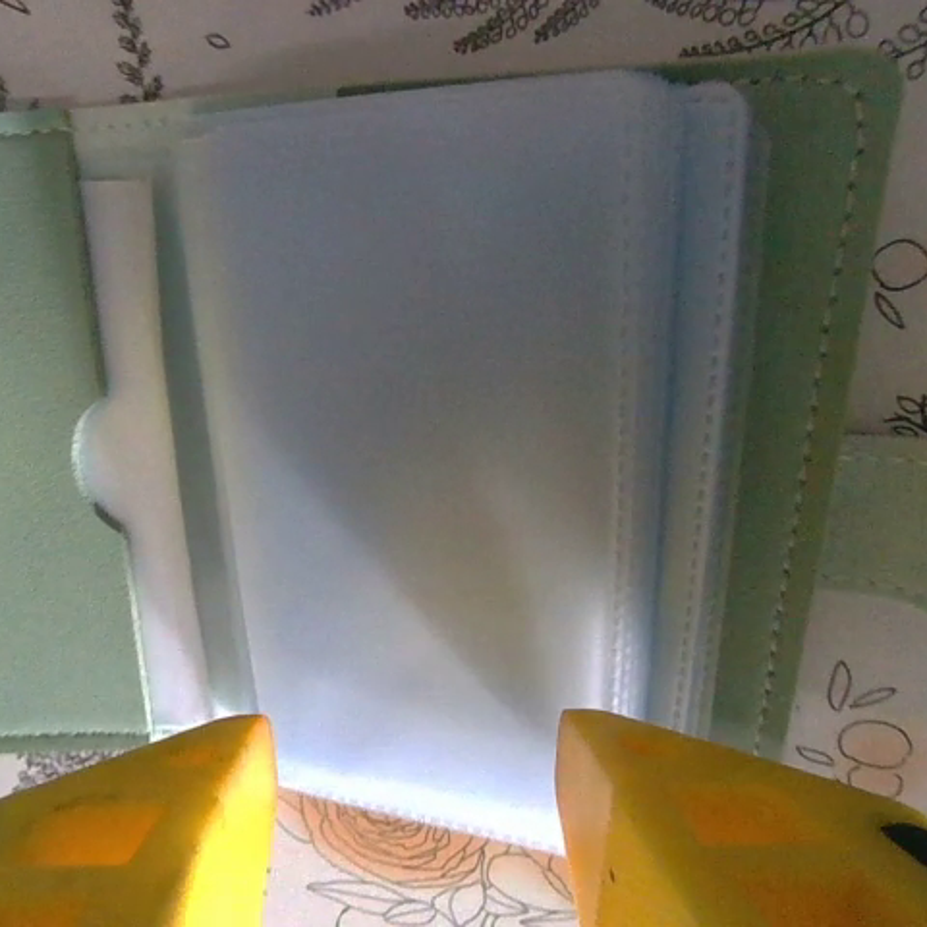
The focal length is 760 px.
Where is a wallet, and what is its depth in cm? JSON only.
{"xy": [398, 420], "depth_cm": 9.7}
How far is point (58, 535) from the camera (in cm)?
12.2
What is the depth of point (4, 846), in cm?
6.3
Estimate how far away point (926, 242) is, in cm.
8.2
